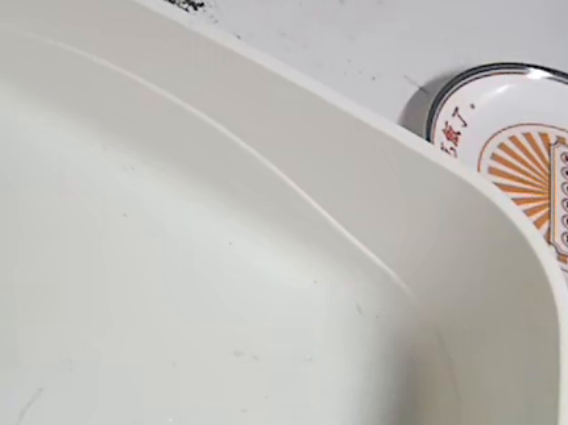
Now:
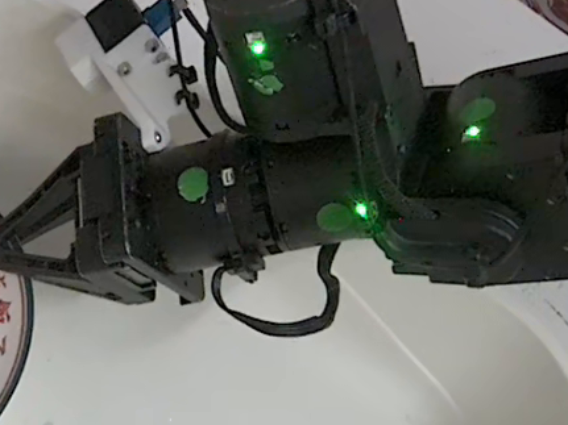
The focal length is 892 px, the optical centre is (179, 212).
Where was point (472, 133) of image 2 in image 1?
moved
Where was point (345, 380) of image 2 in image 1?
[284, 280]
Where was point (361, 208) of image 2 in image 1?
moved
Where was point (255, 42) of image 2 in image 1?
moved
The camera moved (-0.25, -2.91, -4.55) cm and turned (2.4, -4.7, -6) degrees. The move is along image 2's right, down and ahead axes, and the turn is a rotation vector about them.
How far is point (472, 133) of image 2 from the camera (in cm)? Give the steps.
Match in image 1: it moved, so can't triangulate
Depth by eye ~ 34.8 cm
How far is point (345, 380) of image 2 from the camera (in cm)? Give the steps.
Match in image 1: (284, 280)
Lens distortion: small, but non-square pixels can throw off triangulation
Depth by eye ~ 49.8 cm
